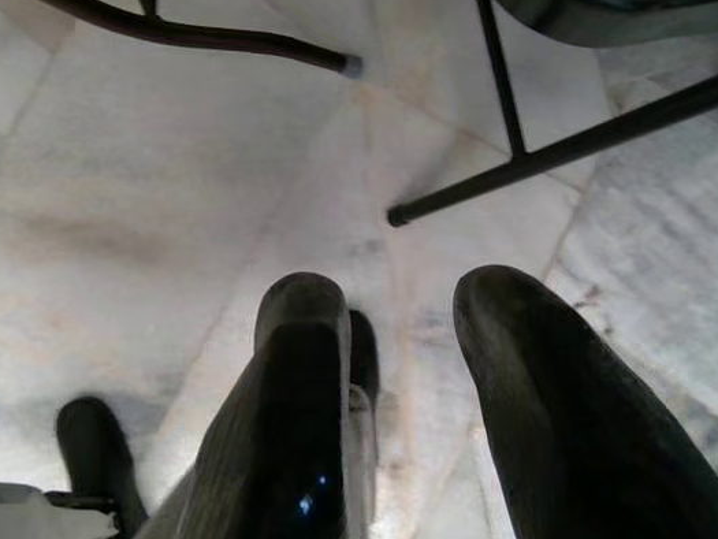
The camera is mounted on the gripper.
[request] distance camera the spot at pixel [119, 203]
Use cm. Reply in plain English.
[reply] The spot at pixel [119, 203] lies at roughly 63.7 centimeters from the camera.
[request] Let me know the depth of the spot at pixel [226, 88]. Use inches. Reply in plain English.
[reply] Measured from the camera, the spot at pixel [226, 88] is 25.5 inches away.
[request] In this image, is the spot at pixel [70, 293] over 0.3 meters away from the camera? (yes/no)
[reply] Yes
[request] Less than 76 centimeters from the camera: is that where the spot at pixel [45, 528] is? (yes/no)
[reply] Yes
